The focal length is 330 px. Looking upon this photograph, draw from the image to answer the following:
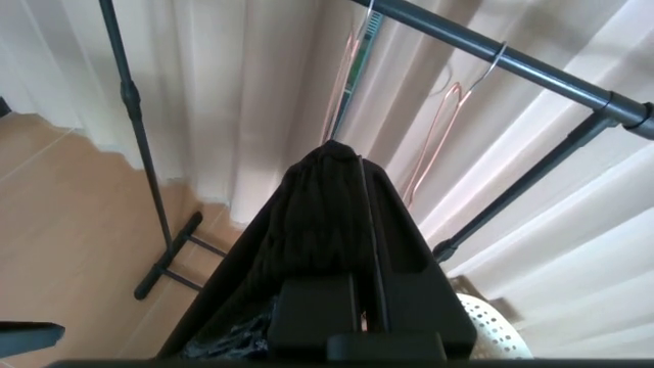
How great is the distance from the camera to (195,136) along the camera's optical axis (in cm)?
117.1

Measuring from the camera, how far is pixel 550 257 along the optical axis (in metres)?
0.932

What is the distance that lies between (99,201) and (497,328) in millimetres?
1648

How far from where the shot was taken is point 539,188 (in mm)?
797

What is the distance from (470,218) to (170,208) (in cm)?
119.9

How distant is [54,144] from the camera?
59.36 inches

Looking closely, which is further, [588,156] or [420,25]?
[588,156]

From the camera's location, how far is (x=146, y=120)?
48.15 inches

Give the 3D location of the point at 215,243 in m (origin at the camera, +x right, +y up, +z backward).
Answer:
(-0.460, -0.258, -1.410)

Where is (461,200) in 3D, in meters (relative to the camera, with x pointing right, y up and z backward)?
(0.409, -0.054, -0.990)

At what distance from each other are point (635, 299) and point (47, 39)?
2012 millimetres

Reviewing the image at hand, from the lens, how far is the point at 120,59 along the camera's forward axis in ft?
2.067

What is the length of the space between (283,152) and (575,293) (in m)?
1.034

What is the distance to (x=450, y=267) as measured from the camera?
1137mm

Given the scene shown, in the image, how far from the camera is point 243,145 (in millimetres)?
1077

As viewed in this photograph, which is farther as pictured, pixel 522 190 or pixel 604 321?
pixel 604 321

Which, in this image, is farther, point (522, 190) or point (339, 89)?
point (339, 89)

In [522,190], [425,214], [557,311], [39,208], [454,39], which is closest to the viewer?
[454,39]

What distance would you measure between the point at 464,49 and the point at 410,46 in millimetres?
350

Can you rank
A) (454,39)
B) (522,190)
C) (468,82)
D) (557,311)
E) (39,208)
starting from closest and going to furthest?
(454,39), (522,190), (468,82), (557,311), (39,208)

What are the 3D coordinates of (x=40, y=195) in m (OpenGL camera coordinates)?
(-1.161, -0.054, -1.355)

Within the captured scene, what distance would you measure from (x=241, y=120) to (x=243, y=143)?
0.097 m

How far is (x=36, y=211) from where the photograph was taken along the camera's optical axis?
4.310 ft
